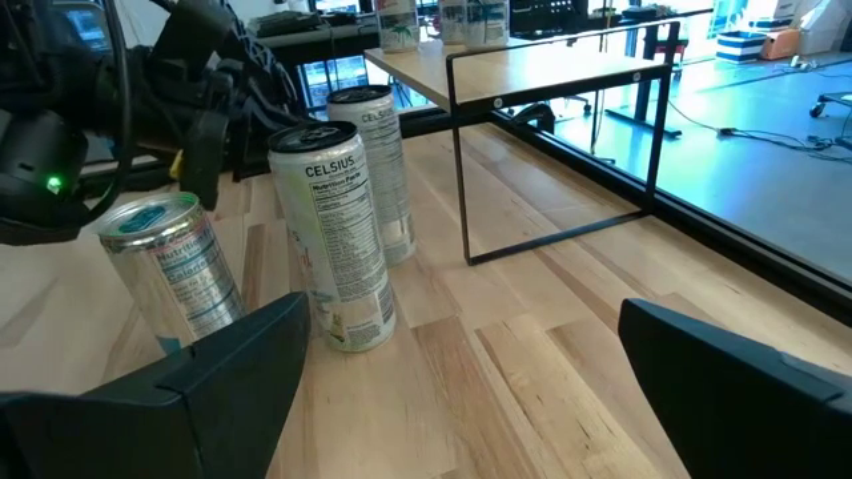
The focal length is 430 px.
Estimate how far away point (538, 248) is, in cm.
41.1
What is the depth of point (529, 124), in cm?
69.0
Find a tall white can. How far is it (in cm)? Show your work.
Location: (489, 21)
Edge pixels: (465, 24), (507, 24)
Span in the image = 507 − 465 = 42 px
Real span ≈ 5.1 cm
Depth = focal length × real span ÷ span in the image = 430 × 5.1 ÷ 42 = 52.2 cm
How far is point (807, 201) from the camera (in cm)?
208.5
